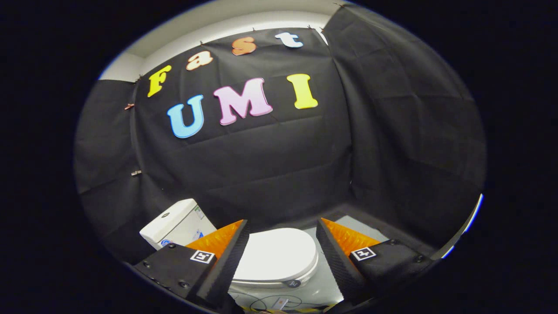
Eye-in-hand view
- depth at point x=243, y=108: 32 in
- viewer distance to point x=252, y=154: 34 in
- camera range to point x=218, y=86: 31 in
